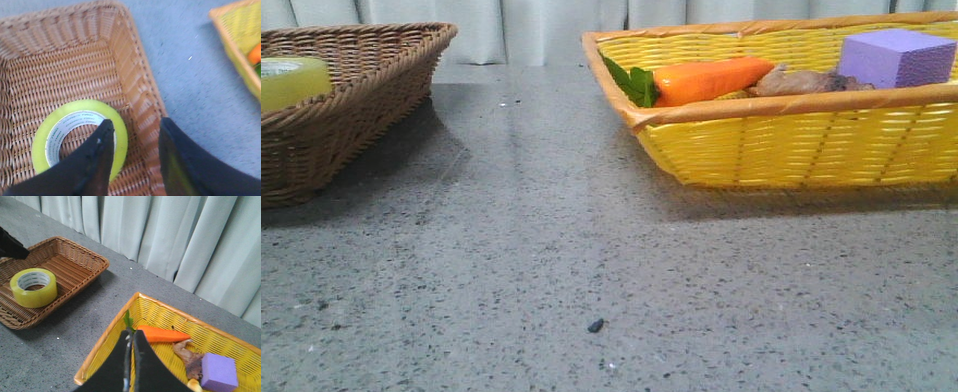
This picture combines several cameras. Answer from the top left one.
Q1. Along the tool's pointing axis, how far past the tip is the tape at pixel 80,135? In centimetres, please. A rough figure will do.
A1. 16 centimetres

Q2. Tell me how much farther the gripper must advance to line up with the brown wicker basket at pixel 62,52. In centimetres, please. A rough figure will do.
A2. 26 centimetres

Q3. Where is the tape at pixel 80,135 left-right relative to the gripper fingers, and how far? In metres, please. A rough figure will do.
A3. 0.08 metres left

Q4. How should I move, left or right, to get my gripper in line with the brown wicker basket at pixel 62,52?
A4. left

